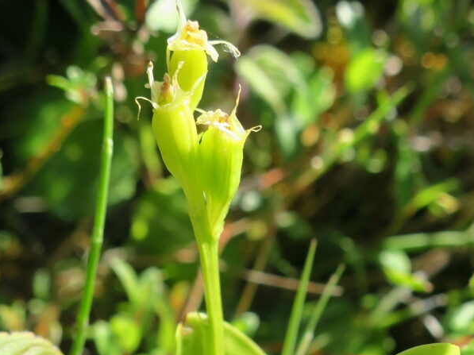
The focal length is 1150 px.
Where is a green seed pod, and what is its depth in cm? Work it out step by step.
Position in the image: (175, 131)
Edges: (151, 67), (190, 198)
Apparent span = sqrt((190 - 151)**2 + (198 - 67)**2) = 137 px
True span ~ 1.3 cm
Distance = focal length * true span / apparent span = 1150 * 1.3 / 137 = 10.9 cm
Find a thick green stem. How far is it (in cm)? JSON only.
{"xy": [94, 245], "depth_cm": 13.7}
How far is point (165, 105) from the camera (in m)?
0.113
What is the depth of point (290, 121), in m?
0.182
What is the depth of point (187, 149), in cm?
11.4
